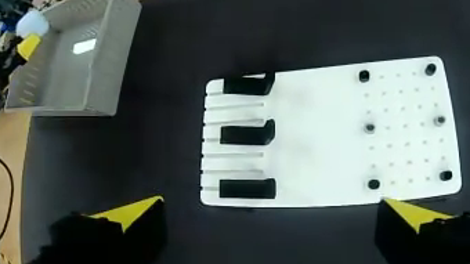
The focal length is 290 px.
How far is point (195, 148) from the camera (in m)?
0.36
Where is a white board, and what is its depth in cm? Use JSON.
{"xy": [322, 158], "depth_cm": 31.0}
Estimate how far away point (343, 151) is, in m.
0.31
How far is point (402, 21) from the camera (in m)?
0.34
